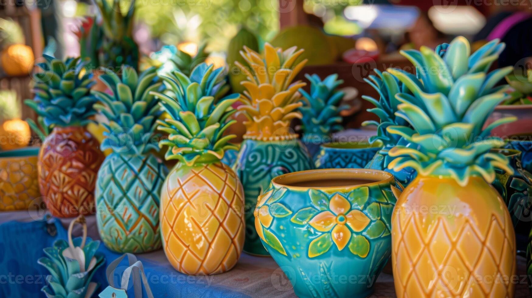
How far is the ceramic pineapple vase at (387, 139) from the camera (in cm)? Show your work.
Endpoints: (390, 73), (400, 183)
Physical span ≈ 20.2 cm
Span in the image = √((400 - 390)² + (183 - 73)²) = 110 px
Focal length ≈ 440 px
Distance from the camera = focal length × physical span / span in the image = 440 × 20.2 / 110 = 80.8 cm
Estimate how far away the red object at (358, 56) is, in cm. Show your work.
Endpoints: (342, 56), (378, 56)
Physical span ≈ 14.0 cm
Span in the image = 378 - 342 = 36 px
Distance from the camera = focal length × physical span / span in the image = 440 × 14.0 / 36 = 171.1 cm
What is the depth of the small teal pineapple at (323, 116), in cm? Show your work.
Endpoints: (313, 74), (313, 157)
Physical span ≈ 22.3 cm
Span in the image = 157 - 74 = 83 px
Distance from the camera = focal length × physical span / span in the image = 440 × 22.3 / 83 = 118.2 cm
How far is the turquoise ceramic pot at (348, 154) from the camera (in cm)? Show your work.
Endpoints: (316, 155), (375, 154)
Physical span ≈ 12.7 cm
Span in the image = √((375 - 316)² + (155 - 154)²) = 59 px
Distance from the camera = focal length × physical span / span in the image = 440 × 12.7 / 59 = 94.7 cm
